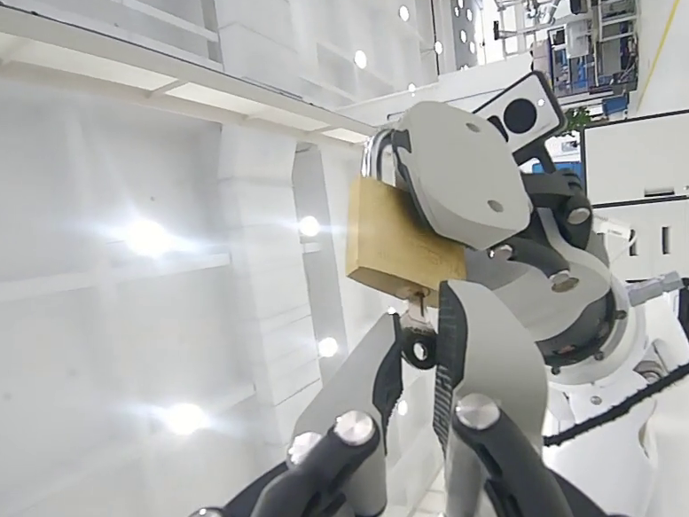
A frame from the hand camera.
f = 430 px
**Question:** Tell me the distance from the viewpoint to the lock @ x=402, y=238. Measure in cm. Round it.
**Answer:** 16 cm or so.

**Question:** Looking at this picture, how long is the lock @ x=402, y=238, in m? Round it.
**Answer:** Maybe 0.05 m.

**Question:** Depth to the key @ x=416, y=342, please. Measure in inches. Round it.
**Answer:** Roughly 6 in from the viewpoint.

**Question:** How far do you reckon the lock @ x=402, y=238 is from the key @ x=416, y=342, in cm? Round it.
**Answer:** Approximately 4 cm.

